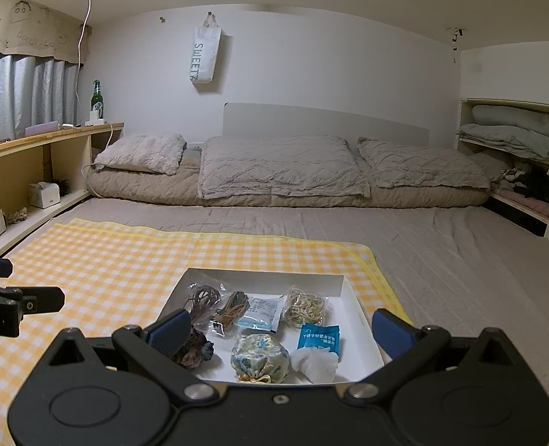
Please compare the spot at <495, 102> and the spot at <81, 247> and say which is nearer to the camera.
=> The spot at <81, 247>
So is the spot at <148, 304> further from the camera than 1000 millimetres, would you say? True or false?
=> False
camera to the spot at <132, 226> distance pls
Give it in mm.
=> 792 millimetres
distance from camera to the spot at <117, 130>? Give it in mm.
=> 1245 millimetres
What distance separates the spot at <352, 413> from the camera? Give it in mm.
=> 46 millimetres
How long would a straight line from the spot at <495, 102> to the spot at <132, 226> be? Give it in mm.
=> 1776 millimetres
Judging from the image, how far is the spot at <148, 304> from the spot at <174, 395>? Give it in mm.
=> 495 millimetres
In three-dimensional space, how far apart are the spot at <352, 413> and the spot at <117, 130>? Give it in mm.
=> 1557 millimetres
